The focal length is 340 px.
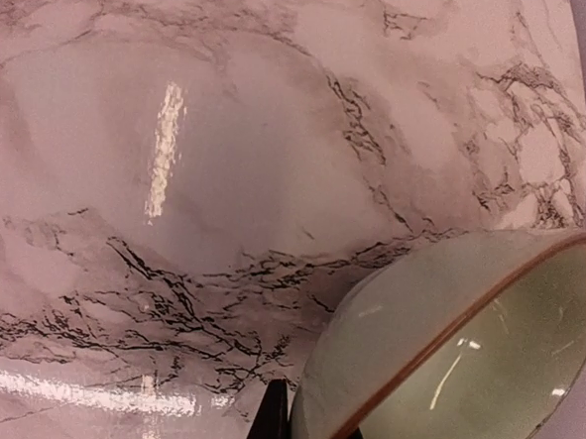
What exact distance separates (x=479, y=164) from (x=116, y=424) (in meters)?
0.208

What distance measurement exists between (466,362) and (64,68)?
0.200 meters

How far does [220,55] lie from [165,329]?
0.104 metres

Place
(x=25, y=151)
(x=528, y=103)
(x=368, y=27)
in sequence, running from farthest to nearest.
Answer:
(x=528, y=103)
(x=368, y=27)
(x=25, y=151)

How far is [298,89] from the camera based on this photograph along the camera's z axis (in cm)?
12.6

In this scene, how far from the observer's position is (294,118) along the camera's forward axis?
0.126 metres

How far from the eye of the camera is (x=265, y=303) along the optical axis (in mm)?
127

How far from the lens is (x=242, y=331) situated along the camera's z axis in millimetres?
125

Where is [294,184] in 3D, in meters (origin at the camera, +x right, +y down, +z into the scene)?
(0.001, -0.013, 0.128)

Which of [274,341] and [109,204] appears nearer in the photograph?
[109,204]

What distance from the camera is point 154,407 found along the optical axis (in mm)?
116

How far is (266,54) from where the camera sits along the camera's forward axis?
0.121 meters

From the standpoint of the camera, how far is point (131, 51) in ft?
0.349

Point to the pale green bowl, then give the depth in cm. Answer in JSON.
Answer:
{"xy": [458, 352], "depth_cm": 12.8}

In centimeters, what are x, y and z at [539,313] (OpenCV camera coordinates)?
(9.7, 3.7, 10.6)

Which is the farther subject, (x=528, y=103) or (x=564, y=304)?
(x=528, y=103)

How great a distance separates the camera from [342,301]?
0.133 m

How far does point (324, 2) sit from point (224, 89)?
6.1cm
